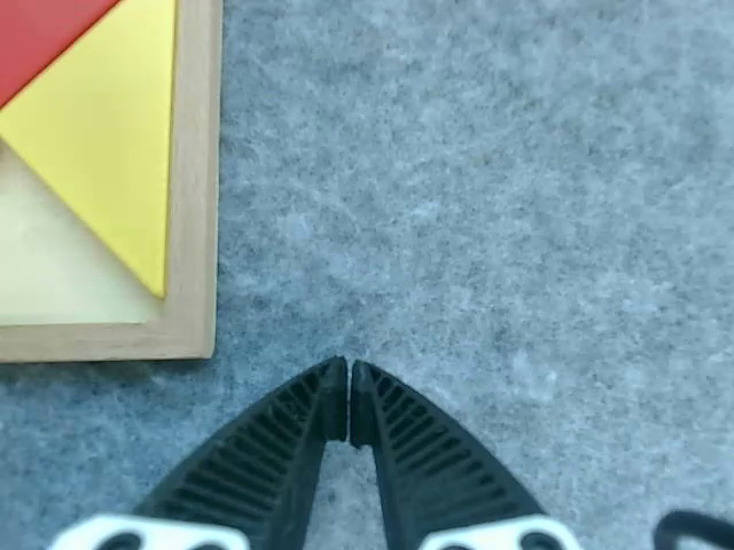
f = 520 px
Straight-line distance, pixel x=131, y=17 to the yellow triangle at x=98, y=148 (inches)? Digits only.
1.5
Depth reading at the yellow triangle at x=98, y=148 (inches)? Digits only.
5.4
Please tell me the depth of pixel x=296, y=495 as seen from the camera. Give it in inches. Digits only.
3.5
